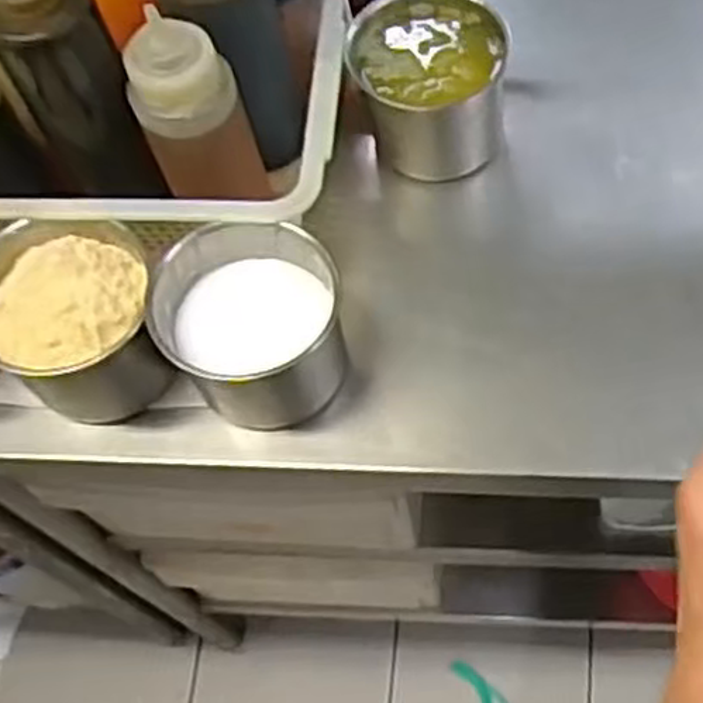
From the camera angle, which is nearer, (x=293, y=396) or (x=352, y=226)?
(x=293, y=396)

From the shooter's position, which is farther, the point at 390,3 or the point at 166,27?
the point at 390,3

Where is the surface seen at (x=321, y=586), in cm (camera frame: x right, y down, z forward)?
(-3.3, 27.8, 110.2)

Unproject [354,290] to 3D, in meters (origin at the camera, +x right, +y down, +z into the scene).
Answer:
(0.006, -0.048, 0.813)

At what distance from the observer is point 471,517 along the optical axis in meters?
0.980

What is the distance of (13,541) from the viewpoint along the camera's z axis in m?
1.023

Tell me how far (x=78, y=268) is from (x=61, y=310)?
29 millimetres

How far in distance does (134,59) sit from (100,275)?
134mm

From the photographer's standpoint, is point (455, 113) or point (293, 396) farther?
point (455, 113)

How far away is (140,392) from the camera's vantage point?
0.703 meters

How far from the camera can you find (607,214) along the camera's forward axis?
733 mm

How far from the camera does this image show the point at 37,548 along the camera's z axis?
1.048 metres

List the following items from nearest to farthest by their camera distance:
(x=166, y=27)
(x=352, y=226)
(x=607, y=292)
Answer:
1. (x=166, y=27)
2. (x=607, y=292)
3. (x=352, y=226)

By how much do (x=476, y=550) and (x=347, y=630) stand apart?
19.67 inches

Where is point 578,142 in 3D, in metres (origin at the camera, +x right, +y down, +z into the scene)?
(0.188, -0.169, 0.779)

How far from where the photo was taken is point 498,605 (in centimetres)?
138.2

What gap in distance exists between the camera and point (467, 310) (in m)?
0.701

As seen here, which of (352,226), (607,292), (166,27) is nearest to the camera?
(166,27)

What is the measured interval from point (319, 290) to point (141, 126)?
0.153 m

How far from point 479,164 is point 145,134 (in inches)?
10.37

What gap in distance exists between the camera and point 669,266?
2.304 ft

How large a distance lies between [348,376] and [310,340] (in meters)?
0.079

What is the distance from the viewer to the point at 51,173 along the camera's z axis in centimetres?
71.7
